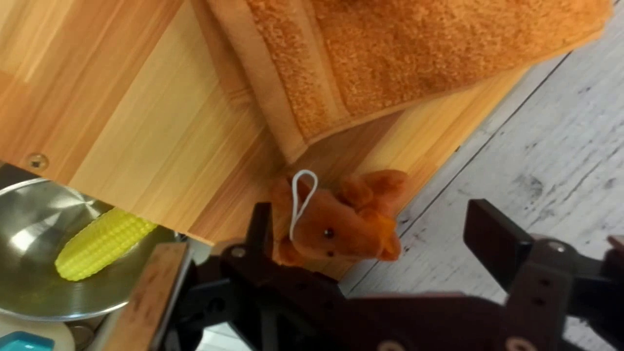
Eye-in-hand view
- the folded orange towel @ (414, 54) camera distance: 0.158 metres
- depth to the reddish-brown plush toy @ (337, 224): 0.176 metres
- depth of pixel (271, 133): 0.178 metres
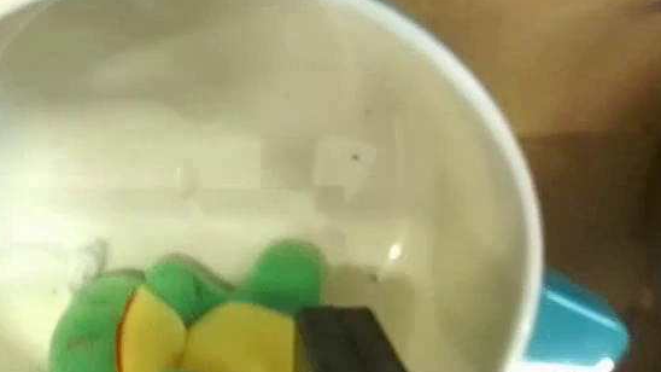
- the white pot @ (167, 118) camera distance: 0.192 metres
- depth to pixel (179, 279): 0.196 metres
- depth of pixel (297, 12): 0.184 metres
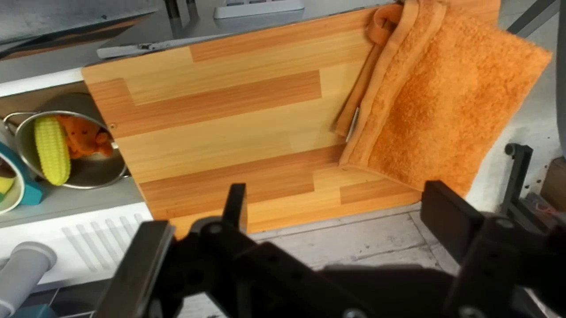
- pixel (283, 17) camera distance: 0.329 metres
- depth to the orange towel @ (446, 101): 0.323 metres
- depth of pixel (261, 24): 0.313 metres
